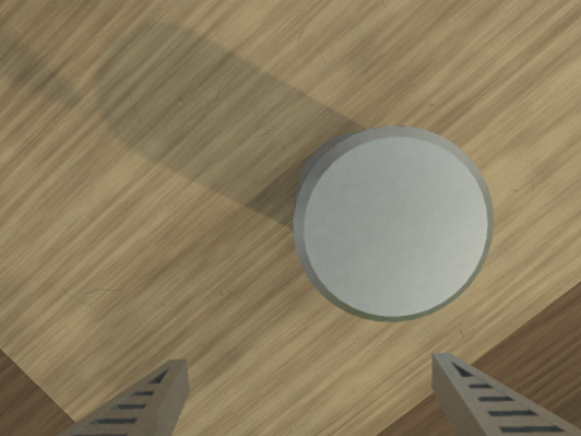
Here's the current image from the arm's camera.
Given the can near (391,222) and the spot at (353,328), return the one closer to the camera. can near (391,222)
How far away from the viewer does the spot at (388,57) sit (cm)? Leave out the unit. 25.0
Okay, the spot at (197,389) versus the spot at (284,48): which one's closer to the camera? spot at (284,48)
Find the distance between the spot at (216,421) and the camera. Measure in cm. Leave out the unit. 29.2
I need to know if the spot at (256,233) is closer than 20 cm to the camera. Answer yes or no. no
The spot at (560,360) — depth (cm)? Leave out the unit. 28.0
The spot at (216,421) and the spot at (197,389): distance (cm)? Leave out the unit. 2.6
